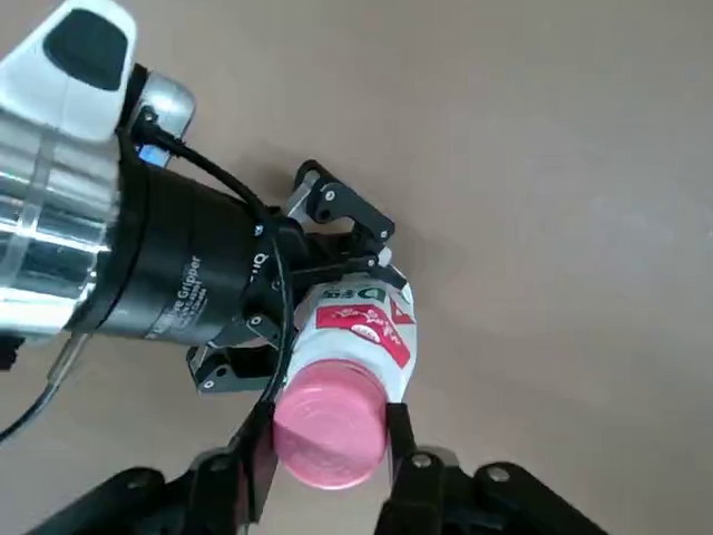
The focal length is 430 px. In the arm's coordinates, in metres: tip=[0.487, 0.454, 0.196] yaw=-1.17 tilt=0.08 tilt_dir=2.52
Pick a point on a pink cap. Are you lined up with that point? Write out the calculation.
Pink cap: pixel (328, 438)
Going straight down, the gripper lands at: (334, 420)
Error right in the picture ≈ 0.000 m
Error up in the picture ≈ 0.003 m
Picture right, in the arm's axes = (cos(yaw), sin(yaw)) = (cos(-1.17), sin(-1.17)) = (0.390, -0.921)
Picture up, in the arm's axes = (-sin(yaw), cos(yaw)) = (0.921, 0.390)
Move = error right × picture right + error up × picture up = 0.000 × (0.390, -0.921) + 0.003 × (0.921, 0.390) = (0.003, 0.001) m
New position = tip + move = (0.487, 0.454) + (0.003, 0.001) = (0.490, 0.455) m
Distance to move = √(0.003² + 0.001²) = 0.003 m
Lined up (within 0.02 m)? 0.003 < 0.02, so yes
